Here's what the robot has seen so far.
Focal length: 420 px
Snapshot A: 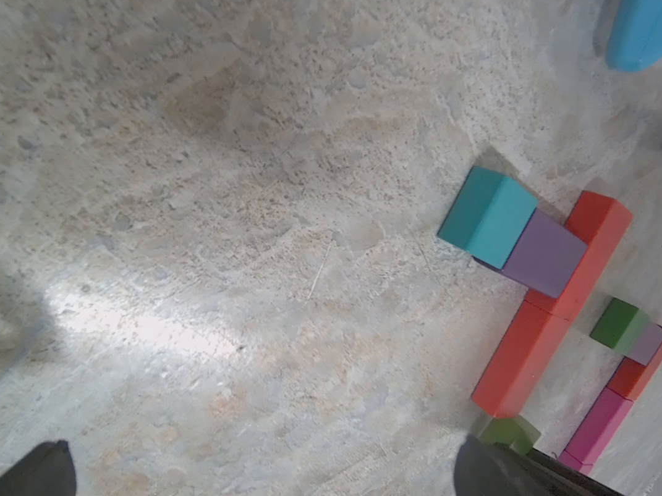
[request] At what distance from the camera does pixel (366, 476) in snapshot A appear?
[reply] Close to 21.8 cm.
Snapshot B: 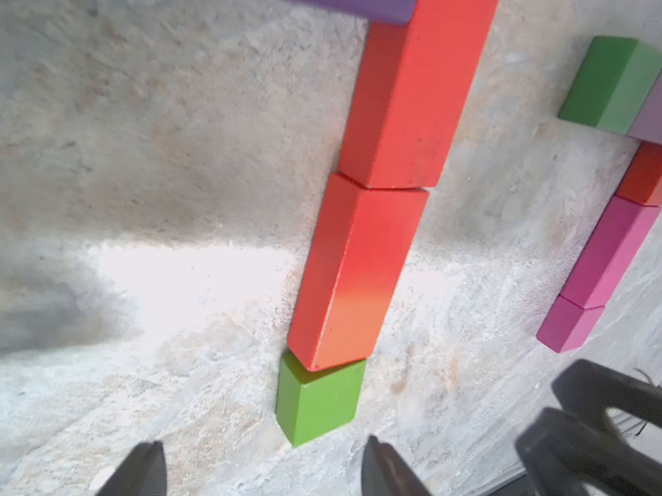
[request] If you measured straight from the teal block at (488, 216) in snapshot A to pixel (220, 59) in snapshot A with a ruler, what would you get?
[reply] My estimate is 11.3 cm.
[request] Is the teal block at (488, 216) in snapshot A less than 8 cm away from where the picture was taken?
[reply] No
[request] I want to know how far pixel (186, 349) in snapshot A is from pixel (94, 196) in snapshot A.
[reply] 5.4 cm or so.
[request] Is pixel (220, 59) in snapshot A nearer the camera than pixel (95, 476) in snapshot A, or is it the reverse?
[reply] Pixel (220, 59) in snapshot A is nearer the lens.
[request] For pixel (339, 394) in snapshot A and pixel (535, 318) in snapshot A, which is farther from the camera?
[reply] Pixel (535, 318) in snapshot A, by depth.
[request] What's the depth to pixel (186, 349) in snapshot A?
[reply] Roughly 12.4 cm from the viewpoint.
